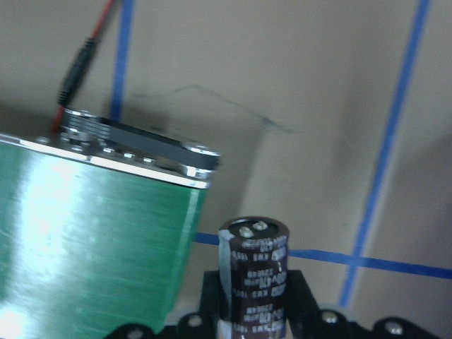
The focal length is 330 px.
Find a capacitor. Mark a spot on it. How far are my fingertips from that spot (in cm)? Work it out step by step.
Where the fingertips would meet: pixel (252, 290), depth ≈ 16.0 cm
Capacitor: pixel (253, 250), depth ≈ 13.1 cm
Ahead = object depth − fingertip depth = 13.1 − 16.0 = -2.9 cm
Right of the fingertips ≈ -0.2 cm
Down from the fingertips ≈ -2.7 cm
Distance = √(ahead² + right² + down²) = √((-2.9)² + (-0.2)² + (-2.7)²) = 4.0 cm
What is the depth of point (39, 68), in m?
0.28
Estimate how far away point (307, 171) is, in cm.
29.3
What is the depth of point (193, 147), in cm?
22.0
